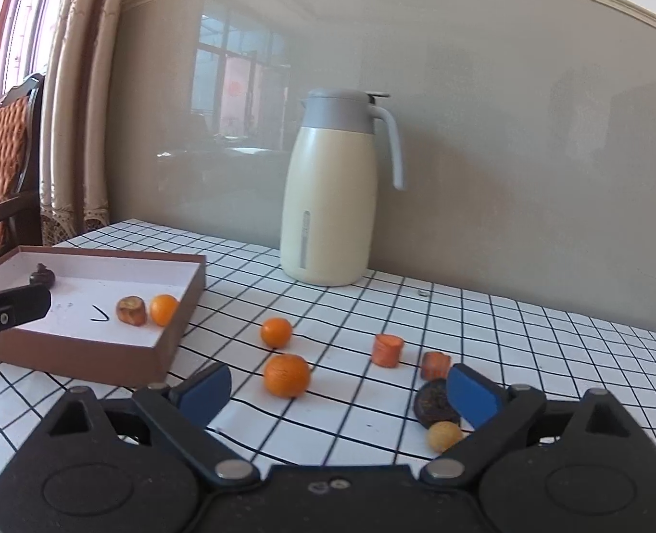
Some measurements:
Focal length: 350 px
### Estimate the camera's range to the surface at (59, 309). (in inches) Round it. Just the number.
14

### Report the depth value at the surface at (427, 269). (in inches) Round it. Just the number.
23

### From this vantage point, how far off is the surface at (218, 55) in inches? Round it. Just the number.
24

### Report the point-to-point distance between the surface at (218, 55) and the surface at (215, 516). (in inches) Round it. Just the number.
29

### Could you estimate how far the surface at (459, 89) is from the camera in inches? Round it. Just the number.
19

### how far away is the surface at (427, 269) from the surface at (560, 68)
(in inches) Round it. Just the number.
16

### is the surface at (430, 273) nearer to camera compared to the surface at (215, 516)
No.

